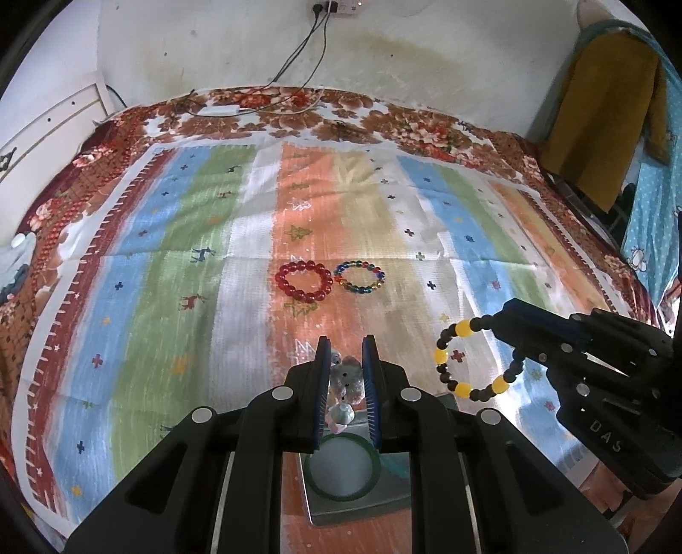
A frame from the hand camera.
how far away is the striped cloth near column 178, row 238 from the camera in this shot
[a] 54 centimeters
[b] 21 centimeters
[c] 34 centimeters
c
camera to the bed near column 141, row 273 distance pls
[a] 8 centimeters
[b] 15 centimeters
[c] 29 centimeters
c
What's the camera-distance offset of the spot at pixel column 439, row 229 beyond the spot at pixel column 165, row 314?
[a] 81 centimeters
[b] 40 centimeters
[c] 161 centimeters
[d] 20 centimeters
d
